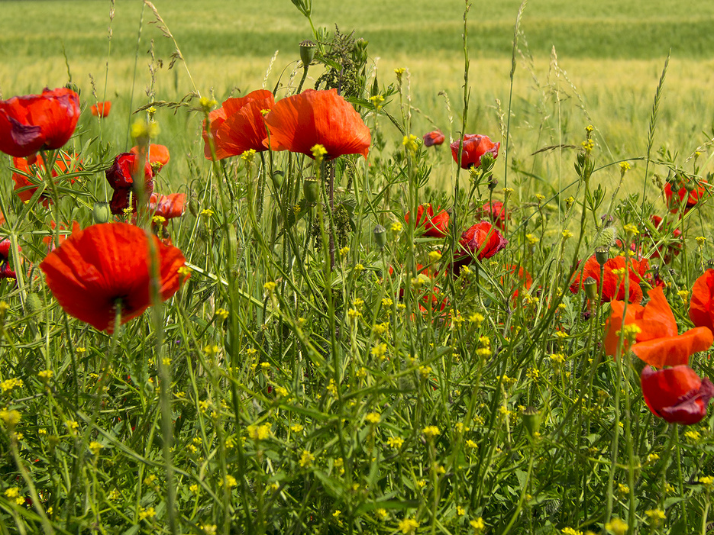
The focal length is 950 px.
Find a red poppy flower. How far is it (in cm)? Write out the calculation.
Location: (110, 273)
Edges: (46, 282), (185, 263)
Span in pixels = √((185 - 46)² + (282 - 263)²) = 140 px
Physical span ≈ 7.5 cm
Distance from the camera = focal length · physical span / span in pixels = 950 · 7.5 / 140 = 50.9 cm
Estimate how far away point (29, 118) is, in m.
0.679
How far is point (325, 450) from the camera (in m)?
0.560
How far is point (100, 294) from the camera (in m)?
0.520
